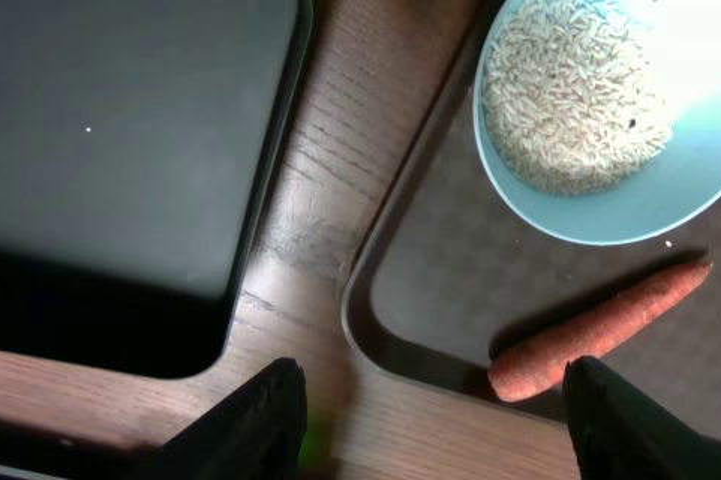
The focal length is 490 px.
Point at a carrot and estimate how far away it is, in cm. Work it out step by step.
Pixel: (525, 372)
Edges: (493, 388), (706, 274)
Size in the image = √((706 - 493)² + (388 - 274)²) = 242 px
True size ≈ 12.8 cm
Depth = focal length × true size / size in the image = 490 × 12.8 / 242 = 25.9 cm
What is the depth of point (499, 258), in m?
0.25
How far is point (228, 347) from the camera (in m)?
0.26
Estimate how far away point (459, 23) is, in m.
0.21
